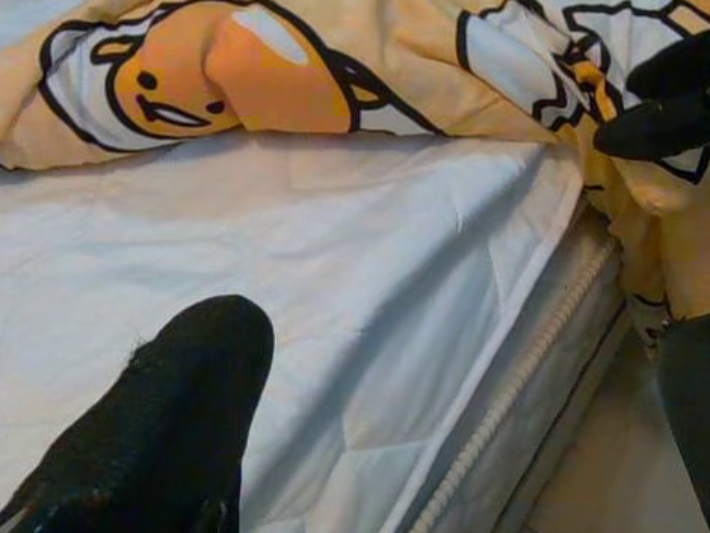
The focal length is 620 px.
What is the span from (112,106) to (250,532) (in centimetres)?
23.0

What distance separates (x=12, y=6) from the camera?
16.88 inches

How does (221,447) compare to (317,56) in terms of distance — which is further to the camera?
(317,56)

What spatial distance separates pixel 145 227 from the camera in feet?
1.147

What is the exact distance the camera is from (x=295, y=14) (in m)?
0.329

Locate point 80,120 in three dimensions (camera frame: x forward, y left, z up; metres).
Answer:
(0.348, 0.147, 0.079)

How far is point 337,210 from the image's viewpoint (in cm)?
34.1

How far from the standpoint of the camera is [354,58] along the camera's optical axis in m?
0.323

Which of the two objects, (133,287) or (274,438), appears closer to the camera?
(274,438)

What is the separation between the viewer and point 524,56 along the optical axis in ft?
1.096

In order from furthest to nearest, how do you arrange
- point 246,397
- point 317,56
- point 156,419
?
point 317,56 > point 246,397 > point 156,419

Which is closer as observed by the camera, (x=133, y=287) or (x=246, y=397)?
(x=246, y=397)

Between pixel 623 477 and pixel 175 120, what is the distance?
757 mm

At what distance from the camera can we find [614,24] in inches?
13.05

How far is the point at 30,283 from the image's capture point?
0.334 metres

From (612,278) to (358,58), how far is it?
0.884 feet

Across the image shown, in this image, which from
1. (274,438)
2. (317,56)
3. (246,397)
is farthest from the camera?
(317,56)

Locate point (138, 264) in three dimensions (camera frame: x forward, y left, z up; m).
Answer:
(0.333, 0.113, 0.000)

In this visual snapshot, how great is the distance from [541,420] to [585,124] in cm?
24.2

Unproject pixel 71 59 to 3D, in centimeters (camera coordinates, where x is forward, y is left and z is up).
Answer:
(34.4, 15.0, 11.0)

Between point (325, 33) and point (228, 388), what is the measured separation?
10.92 inches

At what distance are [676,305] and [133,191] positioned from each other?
373mm

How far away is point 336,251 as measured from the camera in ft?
1.063
